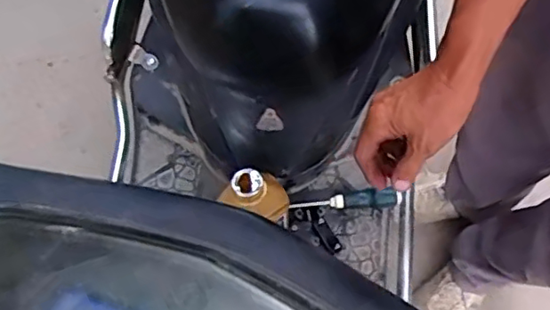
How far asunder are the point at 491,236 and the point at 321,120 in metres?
0.50

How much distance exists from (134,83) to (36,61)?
1.835 feet

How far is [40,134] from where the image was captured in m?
1.23

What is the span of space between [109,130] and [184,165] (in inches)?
15.96

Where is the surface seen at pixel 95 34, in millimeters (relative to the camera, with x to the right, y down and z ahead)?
(-431, -290, 1400)

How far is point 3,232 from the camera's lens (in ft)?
0.68

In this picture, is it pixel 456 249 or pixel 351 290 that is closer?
pixel 351 290

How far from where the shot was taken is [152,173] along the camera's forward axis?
2.931ft

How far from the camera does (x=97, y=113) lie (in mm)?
1274

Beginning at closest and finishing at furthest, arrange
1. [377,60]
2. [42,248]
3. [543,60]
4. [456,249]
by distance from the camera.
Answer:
[42,248] → [543,60] → [377,60] → [456,249]

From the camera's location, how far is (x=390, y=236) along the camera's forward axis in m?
0.87

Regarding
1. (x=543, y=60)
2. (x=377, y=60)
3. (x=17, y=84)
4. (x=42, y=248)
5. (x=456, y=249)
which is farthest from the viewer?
(x=17, y=84)

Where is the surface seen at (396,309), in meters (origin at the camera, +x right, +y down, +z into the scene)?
(0.042, 0.054, 0.203)

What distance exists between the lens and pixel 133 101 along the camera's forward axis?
36.08 inches

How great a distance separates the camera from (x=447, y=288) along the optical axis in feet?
3.80

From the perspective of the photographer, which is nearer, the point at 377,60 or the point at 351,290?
the point at 351,290

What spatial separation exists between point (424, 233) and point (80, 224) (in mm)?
1090

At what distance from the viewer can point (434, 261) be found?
123.2 centimetres

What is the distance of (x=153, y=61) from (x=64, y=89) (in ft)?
1.63

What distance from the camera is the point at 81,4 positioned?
140.9cm

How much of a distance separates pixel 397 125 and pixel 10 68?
1.09 meters

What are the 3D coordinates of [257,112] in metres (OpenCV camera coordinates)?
(-0.023, -0.057, 0.787)
